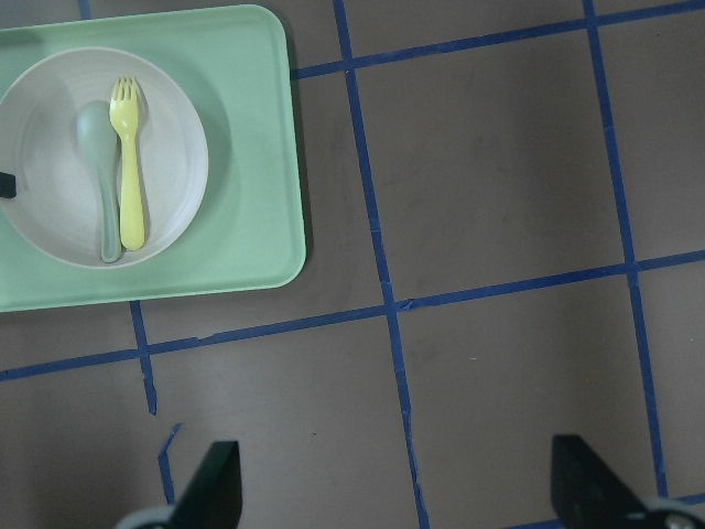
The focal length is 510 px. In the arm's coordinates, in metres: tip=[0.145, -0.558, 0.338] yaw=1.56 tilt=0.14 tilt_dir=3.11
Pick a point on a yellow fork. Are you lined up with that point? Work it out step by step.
Yellow fork: pixel (123, 99)
Where the gripper would land: (370, 337)
Gap right in the image ≈ -0.226 m
Gap up in the image ≈ 0.229 m
Image right, in the arm's axes = (cos(yaw), sin(yaw)) = (cos(1.56), sin(1.56)) = (0.011, 1.000)
Image up, in the arm's axes = (-sin(yaw), cos(yaw)) = (-1.000, 0.011)
Move = gap right * image right + gap up * image up = -0.226 * (0.011, 1.000) + 0.229 * (-1.000, 0.011) = (-0.231, -0.223) m
Target = tip + move = (0.145, -0.558) + (-0.231, -0.223) = (-0.086, -0.781) m
Length of the move = sqrt((-0.231)^2 + (-0.223)^2) = 0.321 m
Lined up (within 0.02 m)? 0.321 >= 0.02, so no
